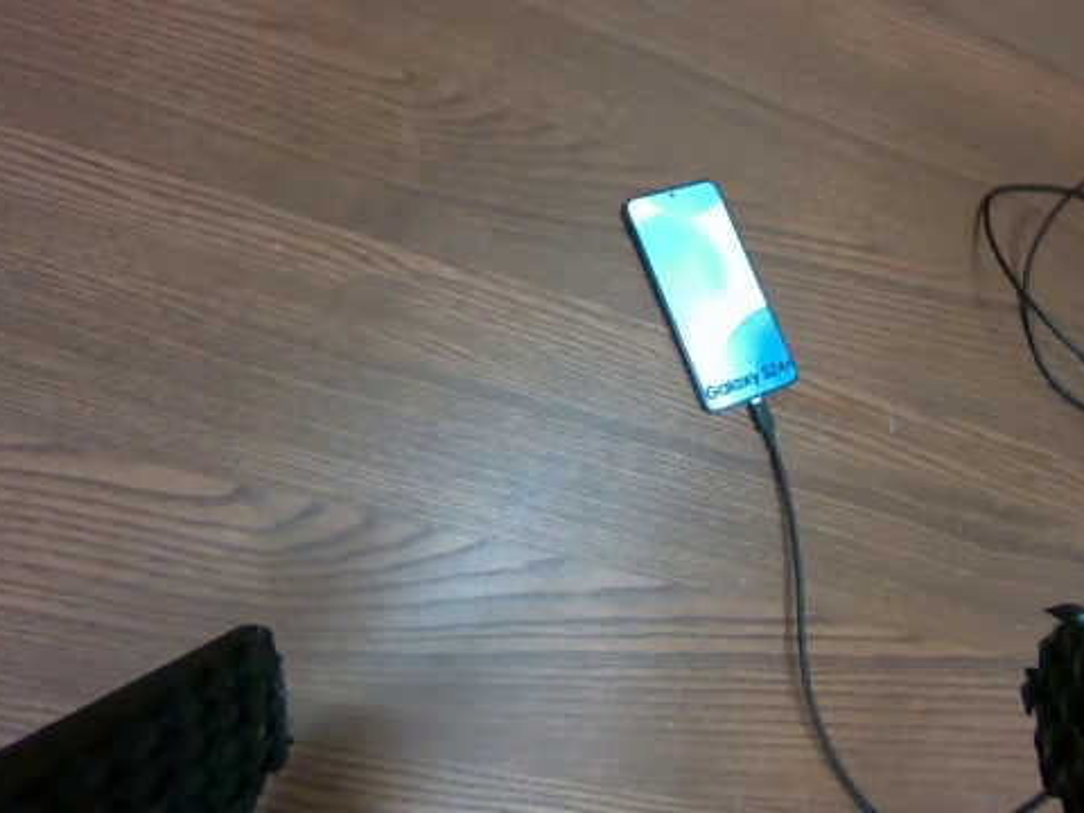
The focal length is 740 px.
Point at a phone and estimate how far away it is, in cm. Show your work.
Position in the image: (678, 222)
Endpoints: (668, 191), (754, 395)
Size in the image = sqrt((754 - 668)^2 + (395 - 191)^2) = 221 px
Real size: about 15.3 cm
Distance from the camera = focal length * real size / size in the image = 740 * 15.3 / 221 = 51.2 cm
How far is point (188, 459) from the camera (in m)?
0.390
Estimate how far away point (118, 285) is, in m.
0.398
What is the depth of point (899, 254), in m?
0.572
